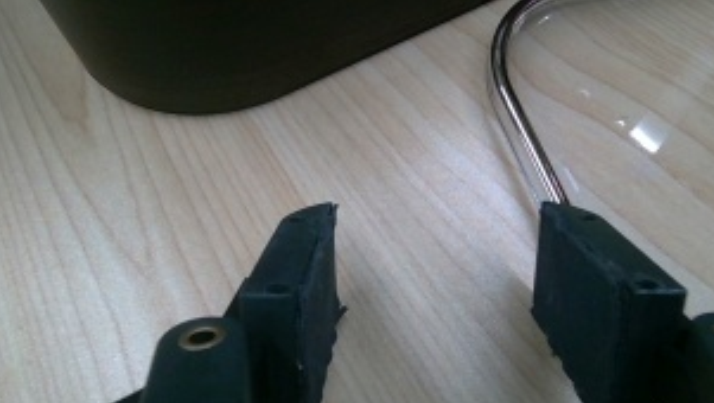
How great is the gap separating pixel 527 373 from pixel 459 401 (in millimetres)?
15

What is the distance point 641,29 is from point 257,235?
126 mm

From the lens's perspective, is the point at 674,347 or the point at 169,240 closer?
the point at 674,347

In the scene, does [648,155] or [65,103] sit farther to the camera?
[65,103]

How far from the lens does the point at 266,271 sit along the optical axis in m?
0.070

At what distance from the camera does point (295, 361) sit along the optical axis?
65 millimetres

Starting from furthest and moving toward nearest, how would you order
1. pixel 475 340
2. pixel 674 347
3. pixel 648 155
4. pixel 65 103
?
pixel 65 103, pixel 648 155, pixel 475 340, pixel 674 347

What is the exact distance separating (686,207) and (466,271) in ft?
0.181

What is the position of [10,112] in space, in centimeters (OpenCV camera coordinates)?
(-9.3, -2.4, 14.6)

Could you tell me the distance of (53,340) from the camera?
0.358ft

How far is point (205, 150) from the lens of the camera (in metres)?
0.134

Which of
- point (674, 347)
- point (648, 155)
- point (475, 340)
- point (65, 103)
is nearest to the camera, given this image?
point (674, 347)

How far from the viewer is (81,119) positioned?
142 millimetres

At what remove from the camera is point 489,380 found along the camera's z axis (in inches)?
3.86

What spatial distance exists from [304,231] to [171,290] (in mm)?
46

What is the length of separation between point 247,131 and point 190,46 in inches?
1.00

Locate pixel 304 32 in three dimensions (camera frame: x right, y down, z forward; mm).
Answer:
(-13, -42, 128)

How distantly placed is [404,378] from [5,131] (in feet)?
0.400

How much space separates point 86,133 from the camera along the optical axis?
0.458 ft

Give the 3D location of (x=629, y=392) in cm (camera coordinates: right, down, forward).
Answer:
(3.6, 2.5, 6.5)

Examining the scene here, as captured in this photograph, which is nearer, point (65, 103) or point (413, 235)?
point (413, 235)

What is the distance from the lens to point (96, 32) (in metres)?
0.121

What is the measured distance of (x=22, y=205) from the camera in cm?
12.8
